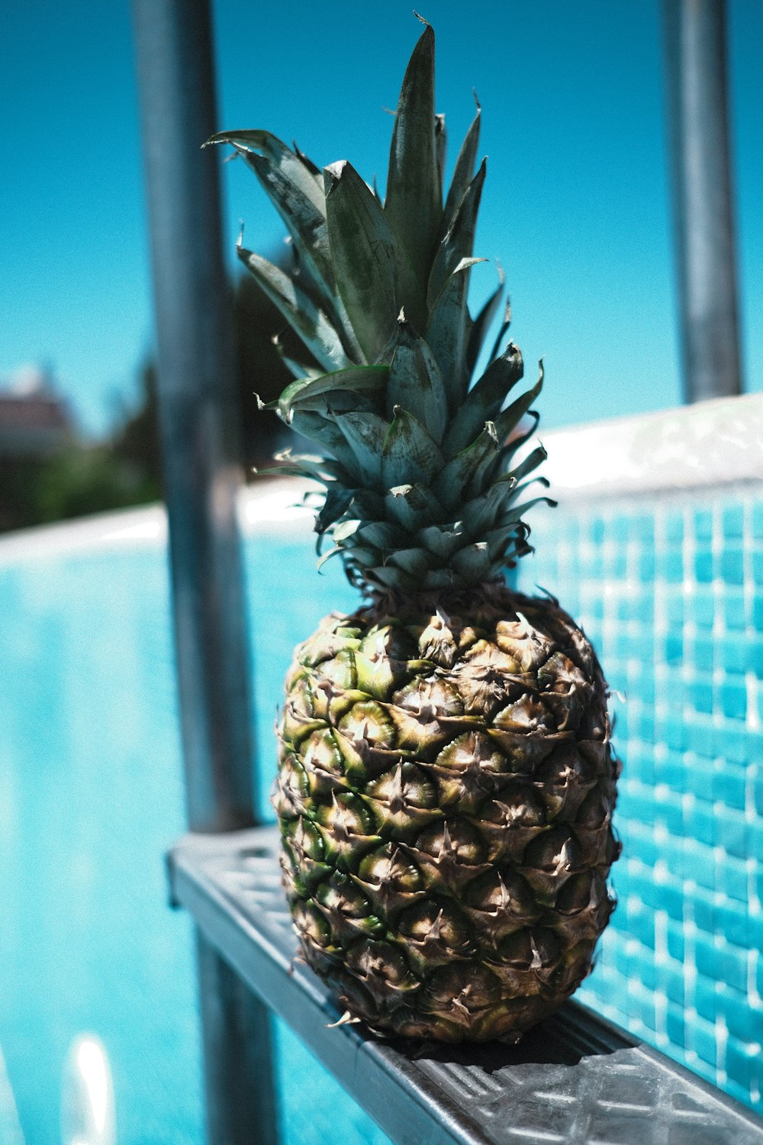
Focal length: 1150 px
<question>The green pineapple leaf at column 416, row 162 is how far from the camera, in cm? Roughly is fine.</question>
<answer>Roughly 36 centimeters from the viewpoint.</answer>
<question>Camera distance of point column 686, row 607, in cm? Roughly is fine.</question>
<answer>Roughly 47 centimeters.</answer>
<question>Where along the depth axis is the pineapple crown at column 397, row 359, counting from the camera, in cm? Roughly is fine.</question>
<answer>I'd say 35 centimeters.</answer>
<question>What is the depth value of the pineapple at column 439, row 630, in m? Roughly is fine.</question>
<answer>The depth is 0.36 meters.</answer>
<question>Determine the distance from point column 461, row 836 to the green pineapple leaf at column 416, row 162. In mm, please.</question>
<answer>That's roughly 208 millimeters.</answer>
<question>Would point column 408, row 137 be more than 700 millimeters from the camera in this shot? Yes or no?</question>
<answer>no</answer>
